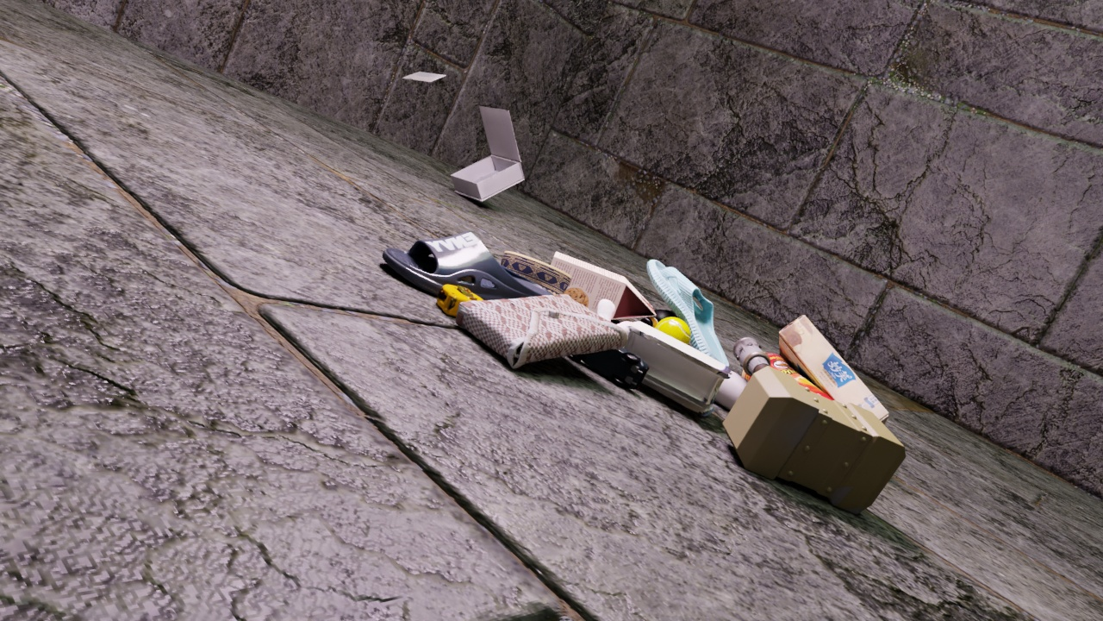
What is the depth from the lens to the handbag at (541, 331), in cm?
94.5
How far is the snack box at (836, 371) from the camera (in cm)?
131.0
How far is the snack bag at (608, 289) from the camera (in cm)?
144.5
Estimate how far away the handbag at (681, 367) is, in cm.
110.2
